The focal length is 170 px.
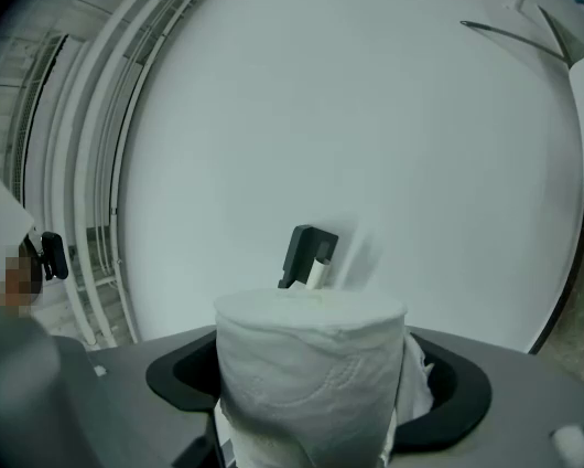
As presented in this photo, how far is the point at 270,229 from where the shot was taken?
0.481m

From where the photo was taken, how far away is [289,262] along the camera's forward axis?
0.393m

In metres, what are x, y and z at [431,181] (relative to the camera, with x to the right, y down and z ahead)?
(0.332, -0.131, 0.314)

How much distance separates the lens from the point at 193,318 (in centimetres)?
68.5

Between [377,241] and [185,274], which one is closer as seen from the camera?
[377,241]

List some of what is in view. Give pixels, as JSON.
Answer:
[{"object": "new roll", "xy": [310, 360]}]

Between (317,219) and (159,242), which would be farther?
(159,242)

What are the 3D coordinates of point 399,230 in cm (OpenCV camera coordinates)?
(26.9, -1.2, 36.8)

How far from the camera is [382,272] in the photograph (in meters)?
0.401

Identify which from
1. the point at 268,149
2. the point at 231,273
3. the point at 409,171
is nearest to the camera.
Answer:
the point at 409,171

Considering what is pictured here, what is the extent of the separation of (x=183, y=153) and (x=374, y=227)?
71.9 centimetres

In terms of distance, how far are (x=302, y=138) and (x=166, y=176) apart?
0.615m

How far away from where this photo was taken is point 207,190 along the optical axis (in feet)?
1.759

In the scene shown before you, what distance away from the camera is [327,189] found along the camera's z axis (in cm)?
40.9

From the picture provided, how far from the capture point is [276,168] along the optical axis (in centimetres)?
44.1

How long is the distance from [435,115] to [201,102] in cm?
75.4

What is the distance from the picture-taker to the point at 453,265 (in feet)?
1.038

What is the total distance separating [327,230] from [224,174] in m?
0.362
